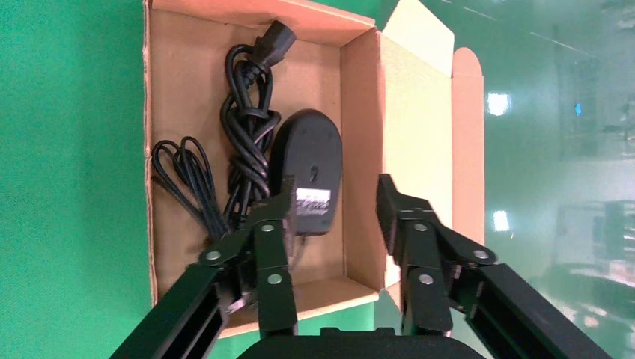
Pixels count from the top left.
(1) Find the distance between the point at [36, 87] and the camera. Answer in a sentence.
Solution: It's roughly 20.8 cm from the lens.
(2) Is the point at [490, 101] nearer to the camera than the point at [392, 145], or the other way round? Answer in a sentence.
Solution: It looks like the point at [392, 145] is nearer.
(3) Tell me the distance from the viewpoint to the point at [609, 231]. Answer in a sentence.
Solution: The point at [609, 231] sits about 71.1 cm away.
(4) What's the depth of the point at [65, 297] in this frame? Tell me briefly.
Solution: Depth: 21.5 cm.
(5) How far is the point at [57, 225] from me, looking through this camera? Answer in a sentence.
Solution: That's 21.3 cm.
